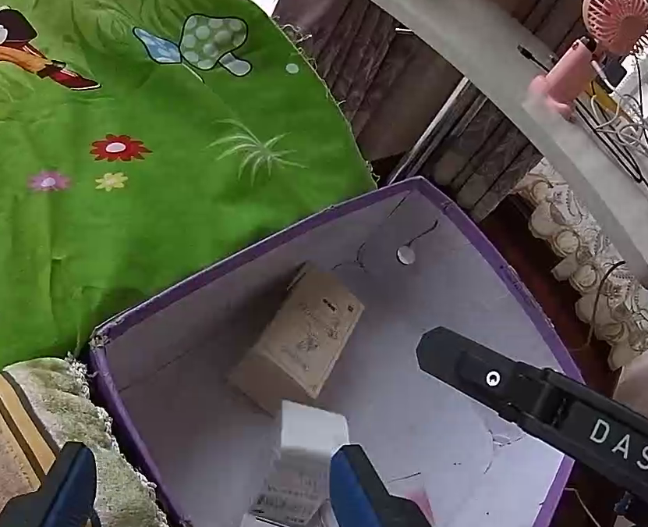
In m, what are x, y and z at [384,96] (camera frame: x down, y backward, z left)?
(-0.450, -1.249, -0.180)

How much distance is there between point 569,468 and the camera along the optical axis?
0.29m

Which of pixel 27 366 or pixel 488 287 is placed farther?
pixel 488 287

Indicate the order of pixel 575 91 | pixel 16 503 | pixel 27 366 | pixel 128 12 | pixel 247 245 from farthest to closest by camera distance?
pixel 575 91 > pixel 128 12 > pixel 247 245 > pixel 27 366 > pixel 16 503

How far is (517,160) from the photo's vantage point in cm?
137.5

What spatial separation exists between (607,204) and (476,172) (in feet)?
3.73

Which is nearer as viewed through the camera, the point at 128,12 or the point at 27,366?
the point at 27,366

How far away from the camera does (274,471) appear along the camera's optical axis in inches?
9.91

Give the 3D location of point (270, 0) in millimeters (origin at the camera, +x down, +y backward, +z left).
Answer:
(-550, -895, 81)

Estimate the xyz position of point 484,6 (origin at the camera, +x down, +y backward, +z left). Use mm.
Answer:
(-461, -749, -313)

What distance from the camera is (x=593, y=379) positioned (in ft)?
4.75

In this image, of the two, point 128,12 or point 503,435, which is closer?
point 128,12

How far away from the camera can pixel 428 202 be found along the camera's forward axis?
0.40 m

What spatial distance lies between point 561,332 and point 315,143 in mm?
1542

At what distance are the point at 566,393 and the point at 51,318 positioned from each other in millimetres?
204

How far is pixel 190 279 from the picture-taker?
0.746 ft

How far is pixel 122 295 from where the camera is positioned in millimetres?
211

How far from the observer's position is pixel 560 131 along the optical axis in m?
0.43

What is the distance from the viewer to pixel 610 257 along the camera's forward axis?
140.4cm

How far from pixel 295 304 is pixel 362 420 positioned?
110 millimetres

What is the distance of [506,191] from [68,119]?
1.40 m

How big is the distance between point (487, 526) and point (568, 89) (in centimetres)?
45.6

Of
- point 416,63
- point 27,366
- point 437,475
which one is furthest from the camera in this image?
point 416,63
